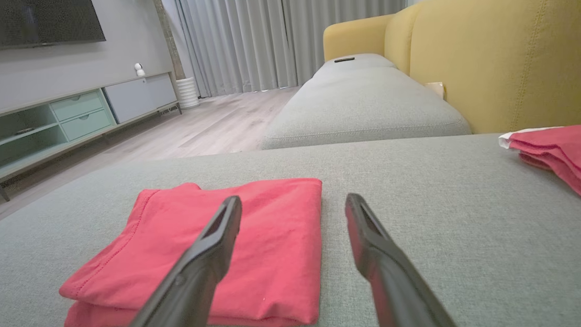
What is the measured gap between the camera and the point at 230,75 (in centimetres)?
404.5

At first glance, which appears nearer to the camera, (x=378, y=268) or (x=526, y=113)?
(x=378, y=268)

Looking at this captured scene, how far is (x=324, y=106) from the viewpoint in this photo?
0.81 metres

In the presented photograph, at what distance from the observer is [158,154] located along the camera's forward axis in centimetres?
186.6

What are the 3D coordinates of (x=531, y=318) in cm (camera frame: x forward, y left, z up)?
(15.4, -15.8, -10.1)

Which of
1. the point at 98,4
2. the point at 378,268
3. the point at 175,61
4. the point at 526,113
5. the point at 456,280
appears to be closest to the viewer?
the point at 378,268

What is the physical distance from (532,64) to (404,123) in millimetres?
255

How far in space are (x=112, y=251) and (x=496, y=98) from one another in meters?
0.75

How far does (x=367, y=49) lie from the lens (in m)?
2.67

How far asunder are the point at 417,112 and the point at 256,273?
2.053ft

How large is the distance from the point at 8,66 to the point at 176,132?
1.22m

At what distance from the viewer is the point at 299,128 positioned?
716 millimetres

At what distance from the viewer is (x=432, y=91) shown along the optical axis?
2.872 feet

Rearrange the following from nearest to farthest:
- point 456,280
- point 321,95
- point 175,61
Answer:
1. point 456,280
2. point 321,95
3. point 175,61

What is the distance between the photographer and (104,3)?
8.618ft

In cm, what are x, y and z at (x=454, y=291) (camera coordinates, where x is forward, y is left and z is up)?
(17.8, -11.9, -9.3)

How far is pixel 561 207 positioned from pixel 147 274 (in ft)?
1.26

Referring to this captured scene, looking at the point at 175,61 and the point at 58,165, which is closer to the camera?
the point at 58,165

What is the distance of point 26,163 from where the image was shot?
159.5 cm

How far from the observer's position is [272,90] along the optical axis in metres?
3.80

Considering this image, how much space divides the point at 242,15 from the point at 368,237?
4180 mm

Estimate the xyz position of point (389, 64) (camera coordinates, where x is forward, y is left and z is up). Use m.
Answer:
(1.656, -0.619, 0.618)

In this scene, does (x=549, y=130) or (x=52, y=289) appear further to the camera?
(x=549, y=130)
